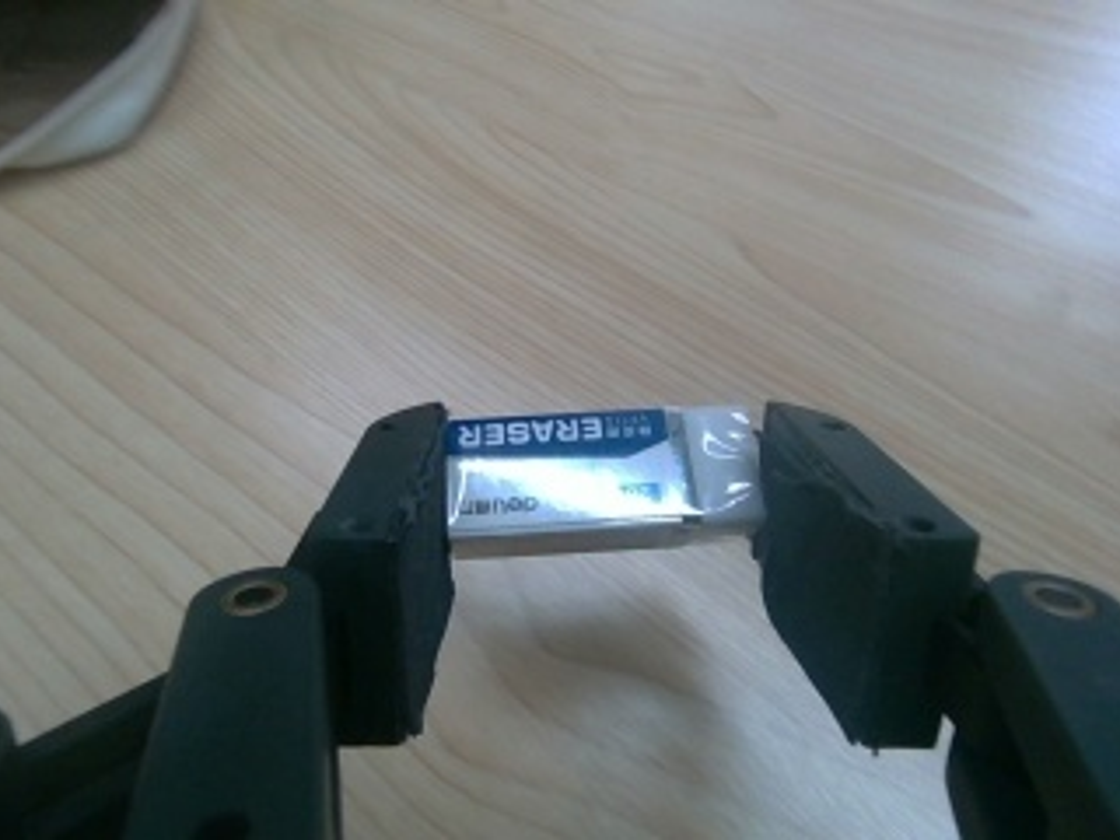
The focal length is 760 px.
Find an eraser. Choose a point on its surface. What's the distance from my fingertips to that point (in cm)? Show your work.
Where the fingertips would meet: pixel (597, 477), depth ≈ 11.2 cm
Eraser: pixel (593, 477), depth ≈ 9.0 cm
Forward = object depth - fingertip depth = 9.0 - 11.2 = -2.2 cm
Right of the fingertips ≈ -0.2 cm
Down from the fingertips ≈ -0.2 cm
Straight-line distance = sqrt(forward^2 + right^2 + down^2) = sqrt((-2.2)^2 + (-0.2)^2 + (-0.2)^2) = 2.2 cm
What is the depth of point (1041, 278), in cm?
18.1
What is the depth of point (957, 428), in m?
0.16
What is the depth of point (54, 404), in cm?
17.8
